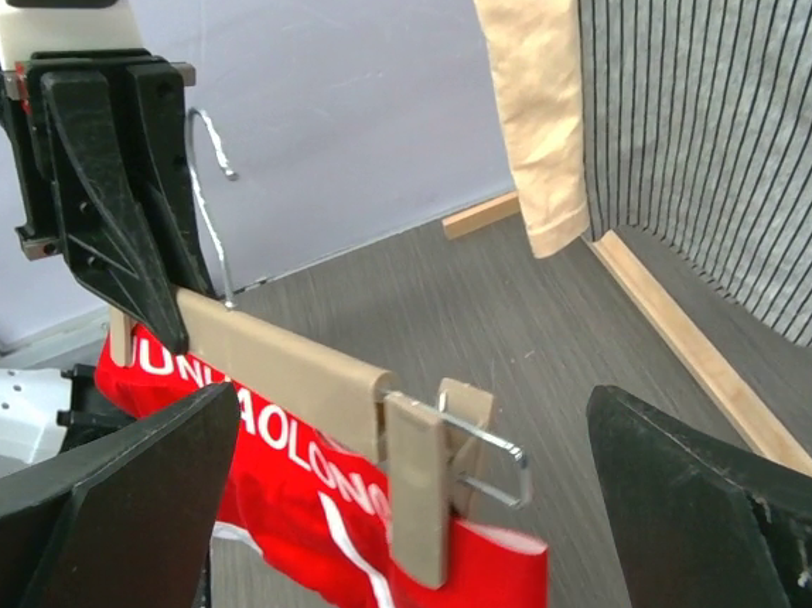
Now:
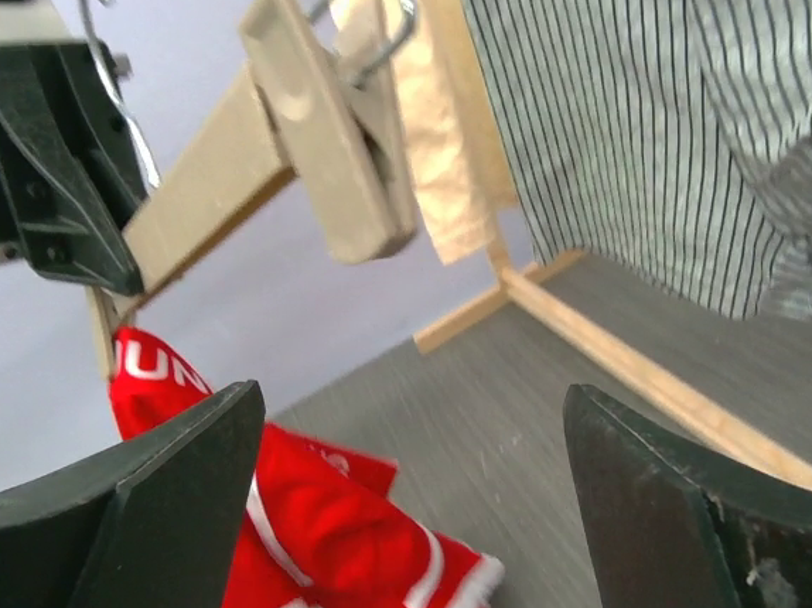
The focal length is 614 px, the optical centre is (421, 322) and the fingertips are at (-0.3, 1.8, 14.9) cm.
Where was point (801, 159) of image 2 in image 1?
out of view
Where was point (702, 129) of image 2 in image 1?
out of view
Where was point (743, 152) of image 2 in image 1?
out of view
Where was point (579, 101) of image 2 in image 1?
[689, 87]
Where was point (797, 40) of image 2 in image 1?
out of view
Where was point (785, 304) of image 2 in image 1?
out of view
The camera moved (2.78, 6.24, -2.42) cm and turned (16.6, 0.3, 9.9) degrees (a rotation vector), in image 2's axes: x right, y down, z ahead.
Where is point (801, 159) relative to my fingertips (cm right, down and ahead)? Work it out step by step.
In image 1: out of view, so can't triangulate
Estimated depth ≈ 25.3 cm
Right of the camera ≈ 15.9 cm
Down from the camera ≈ -6.8 cm
Offset = (right, down, depth) − fingertips = (15.9, -6.8, 25.3) − (-0.3, 1.8, 14.9) = (16.2, -8.6, 10.4) cm
Between the fingers? no
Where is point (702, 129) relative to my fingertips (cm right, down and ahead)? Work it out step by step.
In image 1: out of view, so can't triangulate
Estimated depth ≈ 28.5 cm
Right of the camera ≈ 13.2 cm
Down from the camera ≈ -9.1 cm
Offset = (right, down, depth) − fingertips = (13.2, -9.1, 28.5) − (-0.3, 1.8, 14.9) = (13.5, -10.9, 13.6) cm
Between the fingers? no
